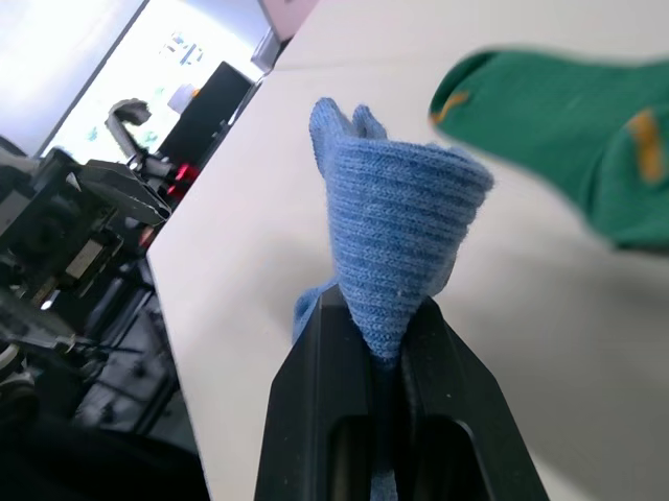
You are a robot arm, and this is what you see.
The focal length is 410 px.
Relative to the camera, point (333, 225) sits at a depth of 7.0 cm.
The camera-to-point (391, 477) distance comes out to 6.6 cm.
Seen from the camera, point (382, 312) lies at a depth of 6.6 cm.
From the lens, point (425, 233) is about 6.4 cm away.
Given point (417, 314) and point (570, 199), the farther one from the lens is point (570, 199).
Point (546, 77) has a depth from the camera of 27.2 cm.
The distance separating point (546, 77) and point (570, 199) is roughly 10.6 cm.
